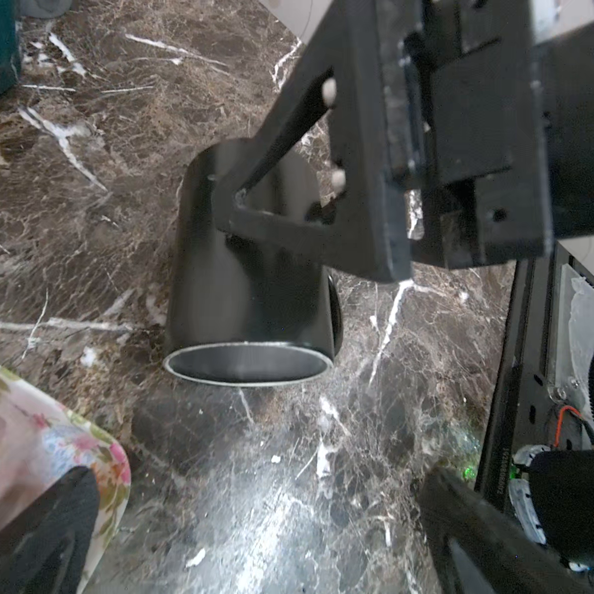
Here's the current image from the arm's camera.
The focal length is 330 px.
In the wrist camera image, what side-to-side and up-down translation aligns the tool tip with the black mug at (254, 314), in centimetres? -> 0.2 left / 2.3 up
Looking down the gripper's axis, how far ahead of the tips is the black mug at (254, 314), in centimetres? -> 5.1
